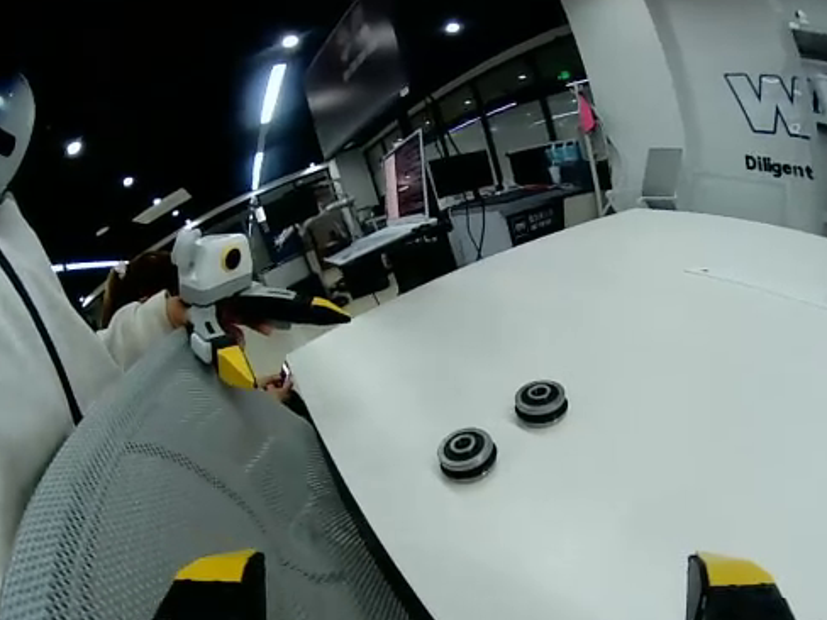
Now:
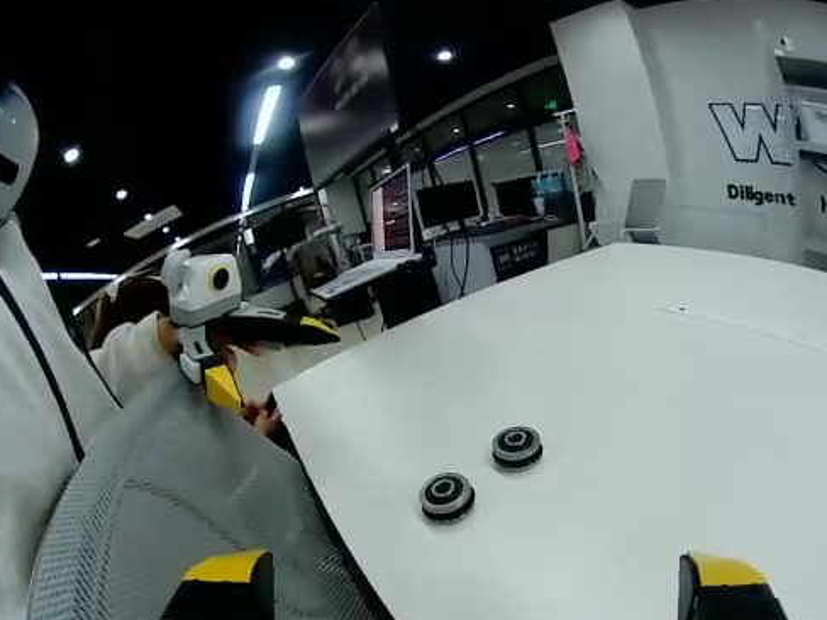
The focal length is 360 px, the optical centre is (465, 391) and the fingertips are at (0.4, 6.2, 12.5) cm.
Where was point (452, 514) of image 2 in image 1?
[472, 471]
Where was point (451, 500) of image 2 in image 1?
[471, 456]
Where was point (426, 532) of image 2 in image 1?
[444, 491]
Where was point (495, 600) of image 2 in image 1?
[518, 564]
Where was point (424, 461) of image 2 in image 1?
[442, 419]
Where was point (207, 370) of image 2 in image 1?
[219, 350]
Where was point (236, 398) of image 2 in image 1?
[248, 379]
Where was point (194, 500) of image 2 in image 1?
[201, 463]
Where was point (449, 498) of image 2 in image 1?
[469, 455]
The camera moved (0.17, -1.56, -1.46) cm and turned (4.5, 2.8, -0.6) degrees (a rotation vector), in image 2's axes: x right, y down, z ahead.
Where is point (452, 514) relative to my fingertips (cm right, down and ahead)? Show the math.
Match in image 1: (472, 471)
Lens distortion: too large to triangulate
Depth by eye ≈ 26.4 cm
Right of the camera ≈ -0.9 cm
Down from the camera ≈ 9.4 cm
From the fingertips = (right, down, depth) - fingertips = (-0.9, 9.4, 26.4) - (0.4, 6.2, 12.5) = (-1.3, 3.2, 13.9) cm
Between the fingers? no
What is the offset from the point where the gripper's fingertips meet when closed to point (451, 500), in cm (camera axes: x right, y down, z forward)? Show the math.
Match in image 1: (471, 456)
Lens distortion: too large to triangulate
Depth by eye ≈ 26.6 cm
Right of the camera ≈ -1.0 cm
Down from the camera ≈ 8.4 cm
From the fingertips = (right, down, depth) - fingertips = (-1.0, 8.4, 26.6) - (0.4, 6.2, 12.5) = (-1.4, 2.2, 14.1) cm
Between the fingers? no
